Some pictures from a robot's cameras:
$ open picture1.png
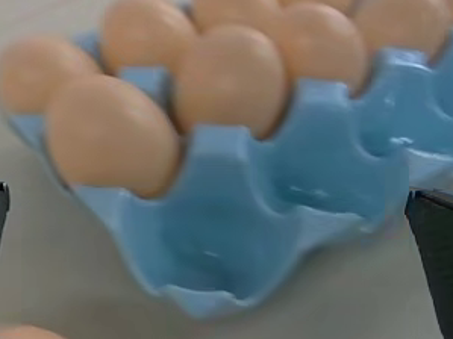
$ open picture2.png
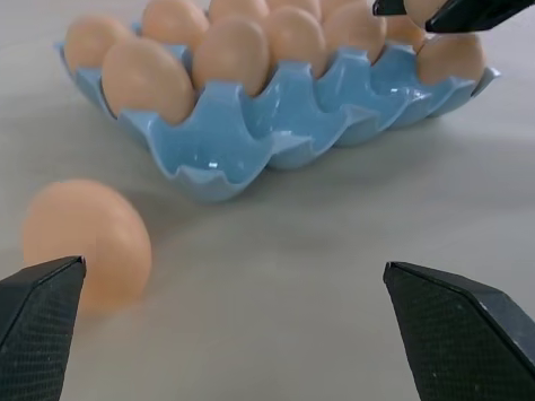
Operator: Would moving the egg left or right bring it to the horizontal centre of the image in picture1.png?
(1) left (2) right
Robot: (2)
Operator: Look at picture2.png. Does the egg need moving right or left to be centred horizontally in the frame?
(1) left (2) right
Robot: (2)
